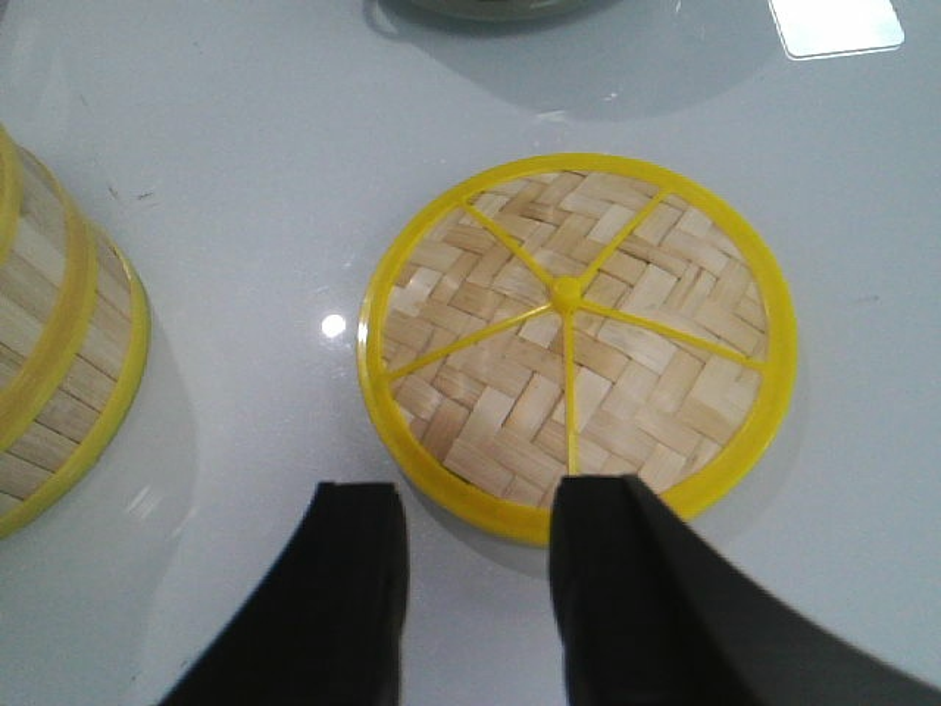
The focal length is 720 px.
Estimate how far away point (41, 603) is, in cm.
35.2
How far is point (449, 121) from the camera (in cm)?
46.5
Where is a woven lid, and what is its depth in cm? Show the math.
Pixel: (577, 315)
Opposite edges: (361, 380), (789, 306)
Apparent span = √((789 - 361)² + (380 - 306)²) = 434 px
True span ≈ 21.6 cm
Depth = focal length · true span / apparent span = 720 · 21.6 / 434 = 35.8 cm
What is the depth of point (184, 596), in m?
0.346
